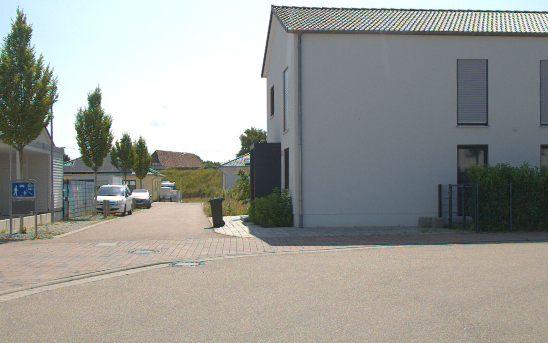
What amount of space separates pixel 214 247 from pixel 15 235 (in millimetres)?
7354

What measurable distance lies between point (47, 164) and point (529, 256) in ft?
71.1

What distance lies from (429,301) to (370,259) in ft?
14.9

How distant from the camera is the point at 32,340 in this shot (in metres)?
6.55

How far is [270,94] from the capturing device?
1134 inches

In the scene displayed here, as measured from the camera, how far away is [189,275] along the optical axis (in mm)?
11682

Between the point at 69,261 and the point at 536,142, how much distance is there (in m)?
15.9

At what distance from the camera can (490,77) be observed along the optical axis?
72.2 ft

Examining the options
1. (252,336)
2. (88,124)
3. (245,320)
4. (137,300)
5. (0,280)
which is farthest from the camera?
(88,124)

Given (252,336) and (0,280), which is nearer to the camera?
(252,336)

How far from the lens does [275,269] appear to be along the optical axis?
1228cm

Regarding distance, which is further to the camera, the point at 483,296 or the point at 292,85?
the point at 292,85

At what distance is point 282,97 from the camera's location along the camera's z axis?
2457 centimetres

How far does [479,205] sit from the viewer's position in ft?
62.6

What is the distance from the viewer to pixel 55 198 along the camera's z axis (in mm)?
30022

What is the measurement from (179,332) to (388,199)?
15442 mm

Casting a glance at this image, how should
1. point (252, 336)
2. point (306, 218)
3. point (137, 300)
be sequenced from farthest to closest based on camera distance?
point (306, 218)
point (137, 300)
point (252, 336)

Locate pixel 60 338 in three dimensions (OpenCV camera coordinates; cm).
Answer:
(-214, 159, 663)

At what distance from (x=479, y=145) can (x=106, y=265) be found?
14086mm

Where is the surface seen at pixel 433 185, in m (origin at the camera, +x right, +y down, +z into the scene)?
(5.19, 0.44, 21.92)

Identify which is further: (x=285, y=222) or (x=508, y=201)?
(x=285, y=222)

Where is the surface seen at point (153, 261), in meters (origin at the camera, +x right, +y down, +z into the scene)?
(-2.38, 1.70, 13.15)

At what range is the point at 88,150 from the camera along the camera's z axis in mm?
34727
